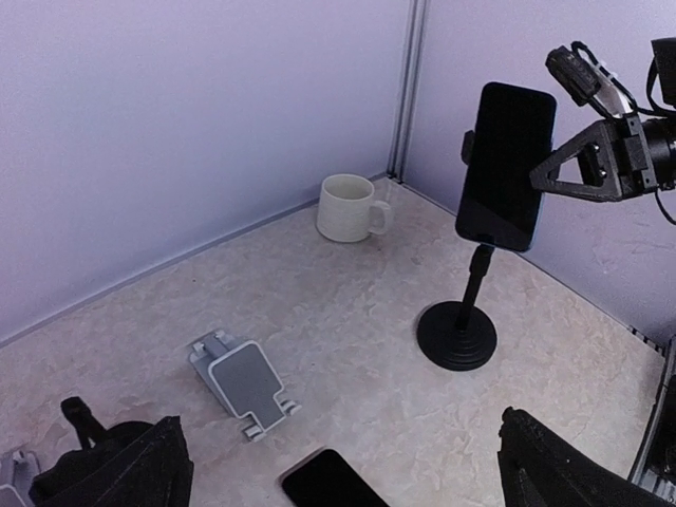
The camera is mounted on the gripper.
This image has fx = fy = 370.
phone stand pixel: (456, 334)
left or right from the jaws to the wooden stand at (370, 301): not in frame
